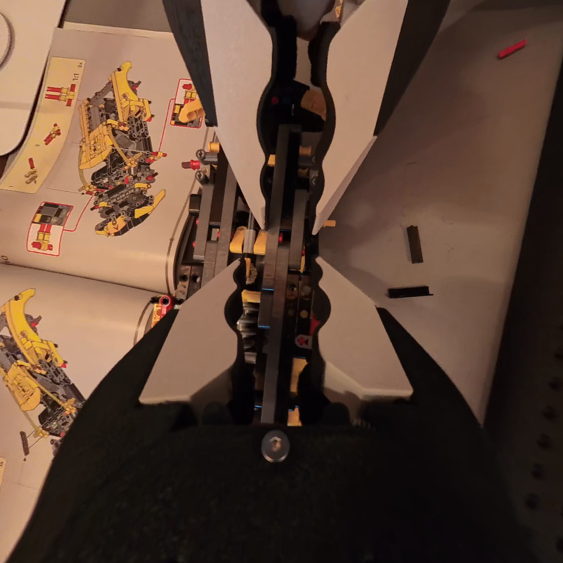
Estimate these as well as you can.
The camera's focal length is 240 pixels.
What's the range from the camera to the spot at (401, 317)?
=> Around 20.4 centimeters.
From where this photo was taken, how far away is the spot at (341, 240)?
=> Around 21.3 centimeters.
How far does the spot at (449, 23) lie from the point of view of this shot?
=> Around 22.0 centimeters.
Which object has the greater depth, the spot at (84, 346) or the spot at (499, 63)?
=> The spot at (499, 63).
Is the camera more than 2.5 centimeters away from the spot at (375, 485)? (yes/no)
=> Yes.
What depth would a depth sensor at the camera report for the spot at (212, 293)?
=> Around 10.0 centimeters.
